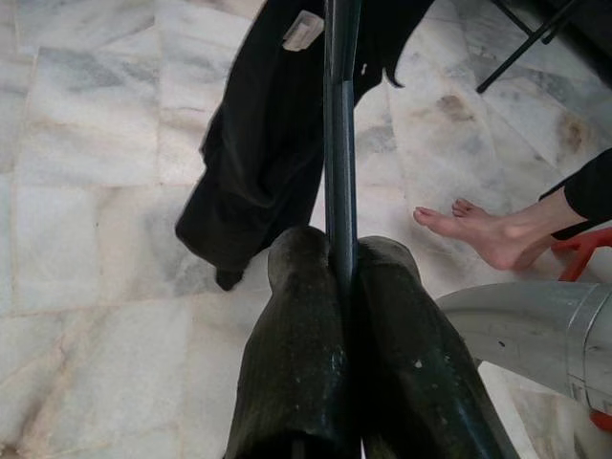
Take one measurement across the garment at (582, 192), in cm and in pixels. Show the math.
True span ≈ 10.0 cm
Opposite edges: (574, 174), (597, 225)
Span in pixels = √((597 − 574)² + (225 − 174)²) = 56 px
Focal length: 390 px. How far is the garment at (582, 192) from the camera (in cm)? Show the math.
Distance = focal length × true span / span in pixels = 390 × 10.0 / 56 = 69.6 cm
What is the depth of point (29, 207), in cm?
74.4
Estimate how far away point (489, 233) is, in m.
0.773
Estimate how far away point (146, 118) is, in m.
0.869
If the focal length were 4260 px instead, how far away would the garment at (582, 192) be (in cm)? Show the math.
Distance = focal length × true span / span in pixels = 4260 × 10.0 / 56 = 760.7 cm
